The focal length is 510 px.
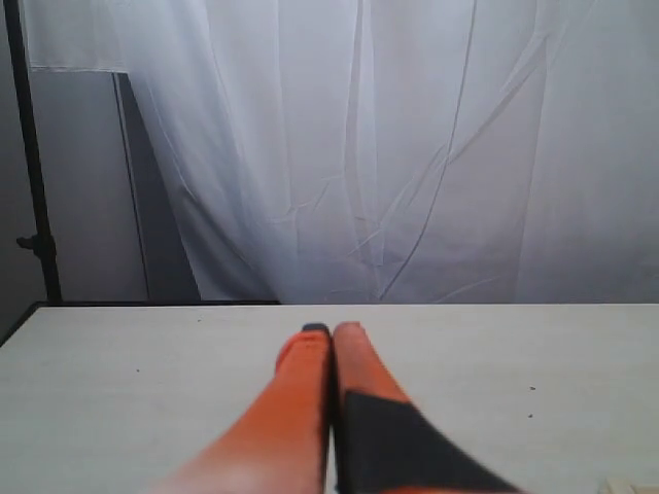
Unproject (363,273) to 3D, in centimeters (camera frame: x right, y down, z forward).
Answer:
(6.7, 9.2, 94.3)

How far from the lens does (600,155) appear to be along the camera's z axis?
2.697 ft

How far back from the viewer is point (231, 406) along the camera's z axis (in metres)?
0.593

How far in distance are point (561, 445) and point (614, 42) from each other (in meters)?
0.571

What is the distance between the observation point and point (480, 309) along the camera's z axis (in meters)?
0.786

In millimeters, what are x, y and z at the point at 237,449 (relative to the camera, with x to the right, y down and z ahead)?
(-12, 30, 68)

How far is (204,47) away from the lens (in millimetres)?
800

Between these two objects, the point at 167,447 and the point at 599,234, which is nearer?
the point at 167,447

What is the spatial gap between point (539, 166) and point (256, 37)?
1.627ft

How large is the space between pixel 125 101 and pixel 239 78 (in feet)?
0.831

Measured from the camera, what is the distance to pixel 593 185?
0.842 metres

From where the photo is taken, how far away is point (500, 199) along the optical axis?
0.862 meters

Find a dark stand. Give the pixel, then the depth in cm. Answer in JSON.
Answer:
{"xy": [31, 154], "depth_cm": 78.3}

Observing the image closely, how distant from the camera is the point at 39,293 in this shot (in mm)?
1008

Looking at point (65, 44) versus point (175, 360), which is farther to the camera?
point (65, 44)

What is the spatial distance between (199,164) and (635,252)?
30.80 inches

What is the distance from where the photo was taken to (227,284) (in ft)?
3.487

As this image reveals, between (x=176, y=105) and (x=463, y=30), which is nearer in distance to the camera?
(x=463, y=30)
